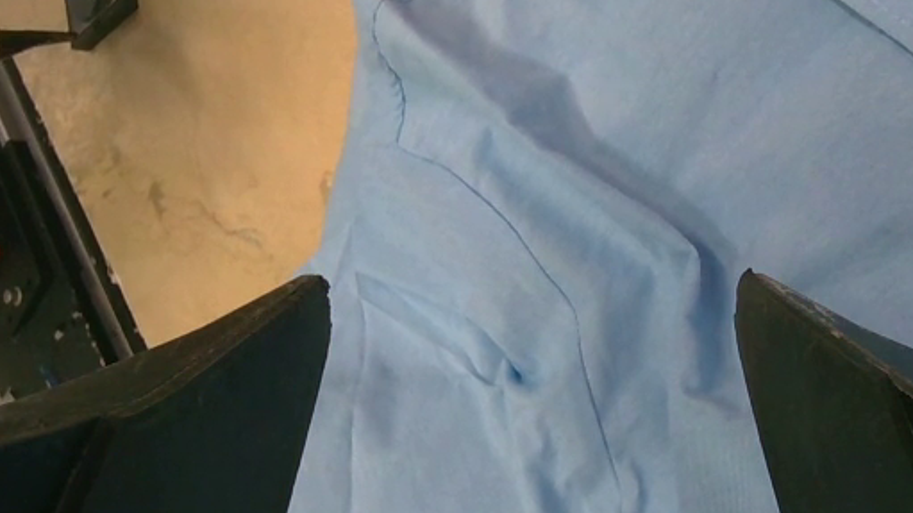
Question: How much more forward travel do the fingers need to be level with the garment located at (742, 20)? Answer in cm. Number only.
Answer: 10.9

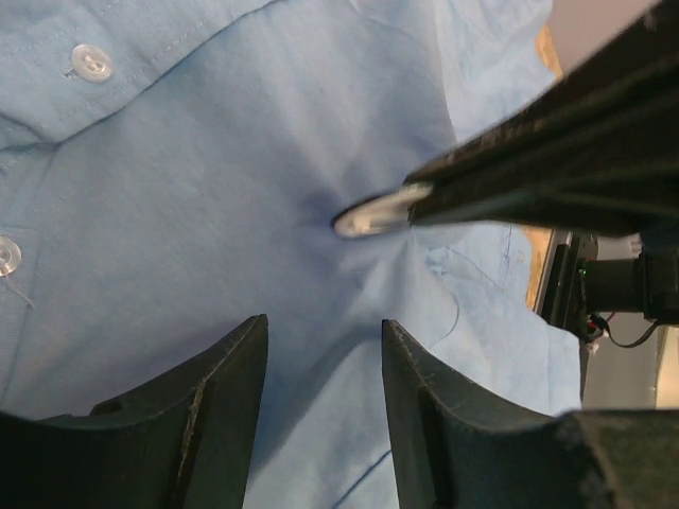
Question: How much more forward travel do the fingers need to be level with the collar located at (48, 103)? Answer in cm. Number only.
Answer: 3.6

